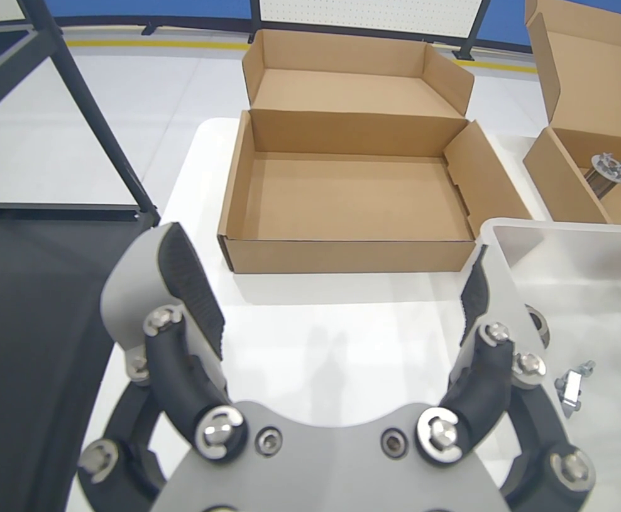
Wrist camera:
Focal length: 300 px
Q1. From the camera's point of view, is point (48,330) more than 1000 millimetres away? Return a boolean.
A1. false

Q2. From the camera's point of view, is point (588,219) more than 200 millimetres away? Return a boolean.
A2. true

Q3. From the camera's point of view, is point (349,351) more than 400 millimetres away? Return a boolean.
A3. false

